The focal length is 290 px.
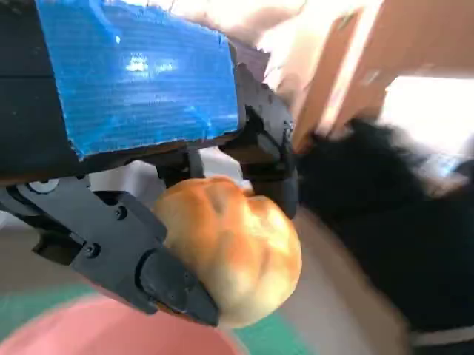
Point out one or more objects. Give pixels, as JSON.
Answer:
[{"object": "roll", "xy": [233, 259]}, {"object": "pink bowl", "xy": [104, 334]}]

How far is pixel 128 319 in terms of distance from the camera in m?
0.279
